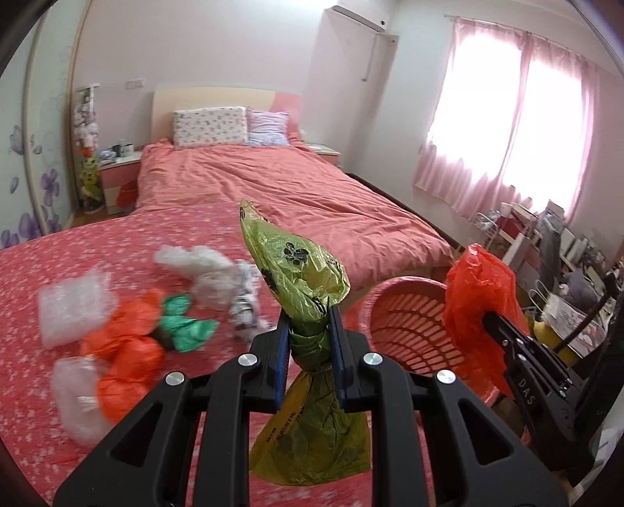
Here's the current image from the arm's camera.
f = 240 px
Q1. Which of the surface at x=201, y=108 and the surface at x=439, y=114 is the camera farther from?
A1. surface at x=439, y=114

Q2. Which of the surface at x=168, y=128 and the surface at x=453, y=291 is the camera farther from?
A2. surface at x=168, y=128

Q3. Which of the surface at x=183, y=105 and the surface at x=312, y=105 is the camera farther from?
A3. surface at x=312, y=105

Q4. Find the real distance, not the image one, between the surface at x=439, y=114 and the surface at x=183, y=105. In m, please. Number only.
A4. 2.53

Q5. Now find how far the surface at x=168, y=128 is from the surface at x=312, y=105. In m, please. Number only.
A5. 1.58

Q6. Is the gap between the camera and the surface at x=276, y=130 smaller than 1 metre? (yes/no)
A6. no

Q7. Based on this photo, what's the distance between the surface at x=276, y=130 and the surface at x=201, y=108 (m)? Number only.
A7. 0.76

